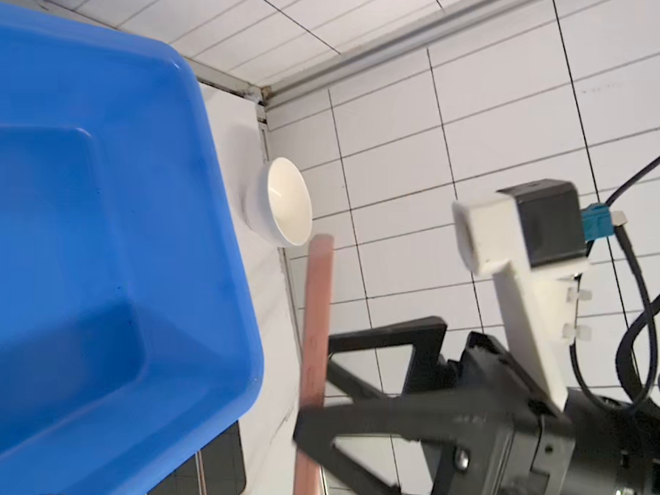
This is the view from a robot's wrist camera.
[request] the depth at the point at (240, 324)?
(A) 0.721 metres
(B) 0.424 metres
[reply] (B) 0.424 metres
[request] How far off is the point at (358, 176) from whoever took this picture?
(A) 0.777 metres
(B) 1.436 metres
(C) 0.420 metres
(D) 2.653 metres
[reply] (A) 0.777 metres
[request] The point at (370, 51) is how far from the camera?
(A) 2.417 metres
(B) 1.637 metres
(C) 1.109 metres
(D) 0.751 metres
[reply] (D) 0.751 metres
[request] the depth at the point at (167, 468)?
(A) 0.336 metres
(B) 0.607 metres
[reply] (A) 0.336 metres
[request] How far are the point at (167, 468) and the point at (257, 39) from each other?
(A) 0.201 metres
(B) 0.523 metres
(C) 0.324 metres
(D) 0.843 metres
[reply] (B) 0.523 metres
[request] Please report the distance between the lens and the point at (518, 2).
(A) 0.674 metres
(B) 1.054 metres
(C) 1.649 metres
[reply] (A) 0.674 metres
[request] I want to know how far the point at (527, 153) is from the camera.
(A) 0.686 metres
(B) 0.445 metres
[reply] (A) 0.686 metres
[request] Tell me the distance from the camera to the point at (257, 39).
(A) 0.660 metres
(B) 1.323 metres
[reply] (A) 0.660 metres
